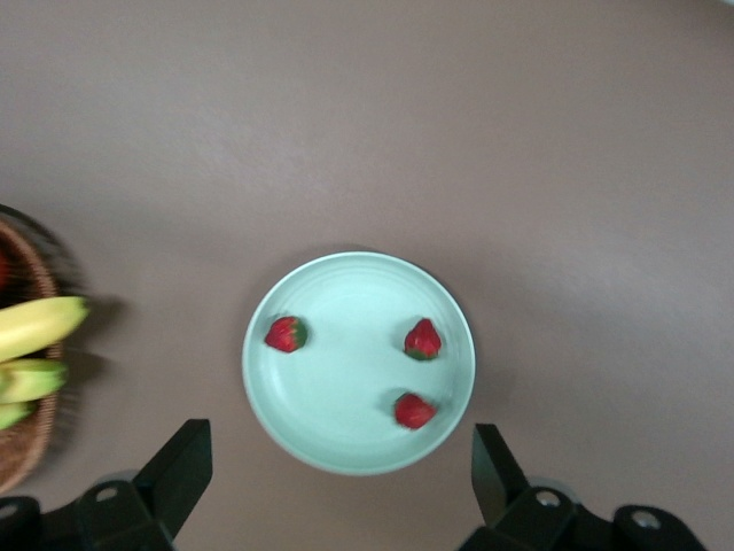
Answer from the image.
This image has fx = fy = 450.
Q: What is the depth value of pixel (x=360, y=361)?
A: About 403 mm
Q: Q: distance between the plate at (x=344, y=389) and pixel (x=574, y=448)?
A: About 224 mm
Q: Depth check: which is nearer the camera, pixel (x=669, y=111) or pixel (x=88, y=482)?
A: Pixel (x=669, y=111)
